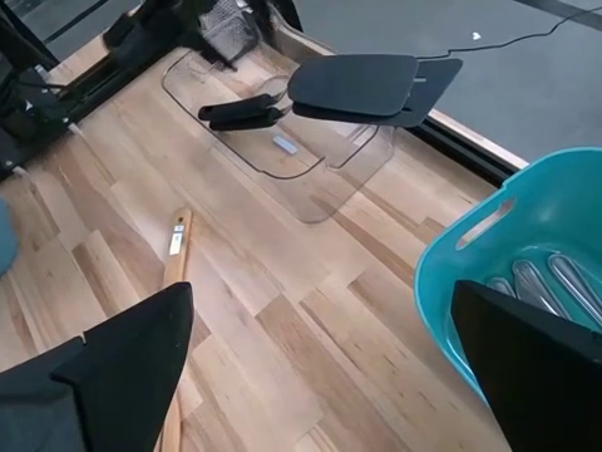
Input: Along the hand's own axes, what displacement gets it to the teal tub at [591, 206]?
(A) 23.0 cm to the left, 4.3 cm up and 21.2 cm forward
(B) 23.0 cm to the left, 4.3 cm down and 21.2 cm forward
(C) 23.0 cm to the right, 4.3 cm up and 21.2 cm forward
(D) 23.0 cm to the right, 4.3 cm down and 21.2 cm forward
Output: D
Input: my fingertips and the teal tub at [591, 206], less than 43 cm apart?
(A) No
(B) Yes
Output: B
